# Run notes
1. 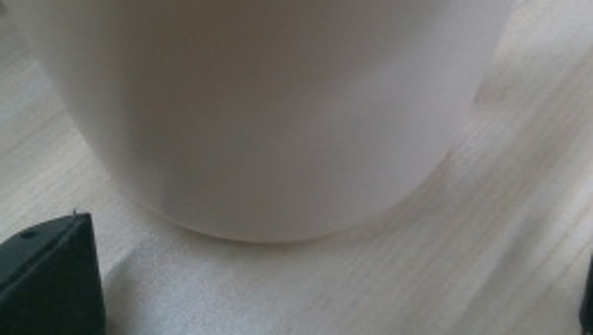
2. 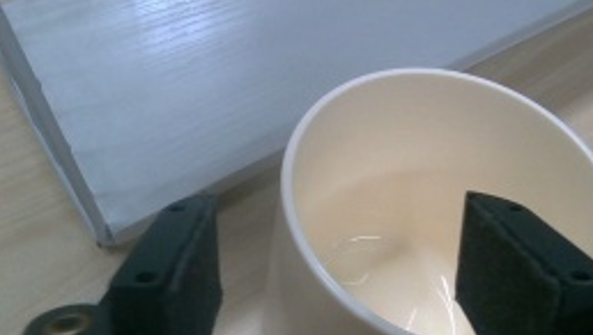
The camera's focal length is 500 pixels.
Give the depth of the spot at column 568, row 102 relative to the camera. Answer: about 276 mm
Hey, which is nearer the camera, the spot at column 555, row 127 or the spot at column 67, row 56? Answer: the spot at column 555, row 127
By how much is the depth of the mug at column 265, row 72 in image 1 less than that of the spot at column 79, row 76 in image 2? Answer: 170 mm
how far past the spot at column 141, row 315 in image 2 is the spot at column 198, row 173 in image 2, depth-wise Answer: about 135 mm
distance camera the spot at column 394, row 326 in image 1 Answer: about 95 mm
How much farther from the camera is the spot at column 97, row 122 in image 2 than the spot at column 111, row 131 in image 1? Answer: 137 mm
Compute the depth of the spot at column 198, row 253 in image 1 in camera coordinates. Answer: about 101 mm
